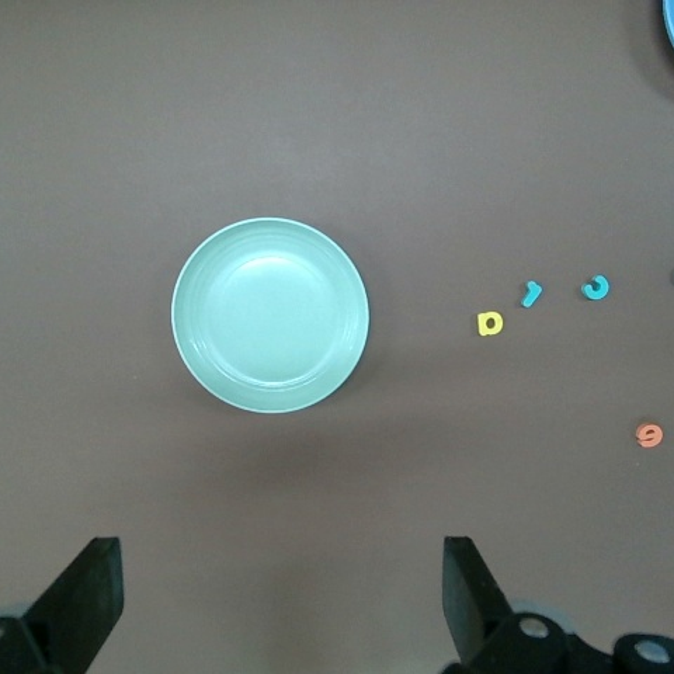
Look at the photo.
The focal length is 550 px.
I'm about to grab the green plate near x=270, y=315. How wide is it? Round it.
20 cm
